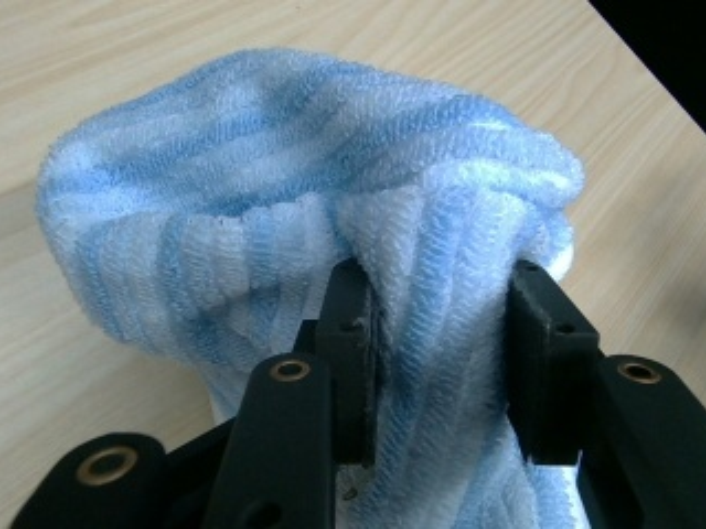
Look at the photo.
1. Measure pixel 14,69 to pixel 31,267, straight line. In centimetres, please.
8.8 centimetres.
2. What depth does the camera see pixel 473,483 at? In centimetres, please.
9.1 centimetres.
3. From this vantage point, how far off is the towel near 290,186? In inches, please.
4.4 inches.
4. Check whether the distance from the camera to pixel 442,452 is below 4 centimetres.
No.
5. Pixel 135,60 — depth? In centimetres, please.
22.5 centimetres.
